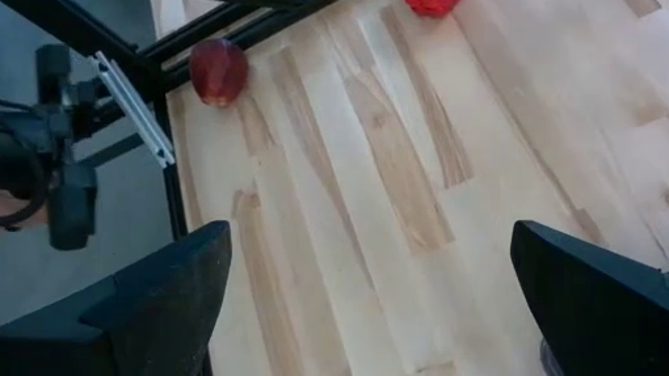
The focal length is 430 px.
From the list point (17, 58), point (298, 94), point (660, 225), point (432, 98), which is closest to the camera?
point (660, 225)

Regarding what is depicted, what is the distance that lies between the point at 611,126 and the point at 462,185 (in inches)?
5.54

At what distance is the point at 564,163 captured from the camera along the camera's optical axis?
379 mm

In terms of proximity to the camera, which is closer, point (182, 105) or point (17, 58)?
point (182, 105)

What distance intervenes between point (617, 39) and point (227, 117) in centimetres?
42.8

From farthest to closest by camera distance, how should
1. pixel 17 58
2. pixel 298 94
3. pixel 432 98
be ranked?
pixel 17 58, pixel 298 94, pixel 432 98

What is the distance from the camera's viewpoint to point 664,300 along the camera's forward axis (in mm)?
66

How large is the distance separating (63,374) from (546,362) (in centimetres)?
37.3

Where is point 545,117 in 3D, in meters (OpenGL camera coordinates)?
(0.199, 0.067, -0.396)

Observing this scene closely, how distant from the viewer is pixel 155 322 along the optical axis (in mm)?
71

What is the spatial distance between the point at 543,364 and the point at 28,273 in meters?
2.03

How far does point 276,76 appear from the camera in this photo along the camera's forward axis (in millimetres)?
523

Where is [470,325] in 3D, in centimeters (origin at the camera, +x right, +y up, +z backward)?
(11.7, -11.9, -36.9)

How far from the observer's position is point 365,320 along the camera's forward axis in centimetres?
40.1

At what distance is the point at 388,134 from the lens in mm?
447

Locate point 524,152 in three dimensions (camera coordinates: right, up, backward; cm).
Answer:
(17.7, 3.3, -39.4)

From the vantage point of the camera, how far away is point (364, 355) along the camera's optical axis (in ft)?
1.29

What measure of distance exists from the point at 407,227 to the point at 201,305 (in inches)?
13.33

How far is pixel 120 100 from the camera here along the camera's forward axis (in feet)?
1.68

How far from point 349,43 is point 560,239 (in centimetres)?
44.8

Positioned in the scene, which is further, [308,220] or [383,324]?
[308,220]

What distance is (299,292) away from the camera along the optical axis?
431 millimetres
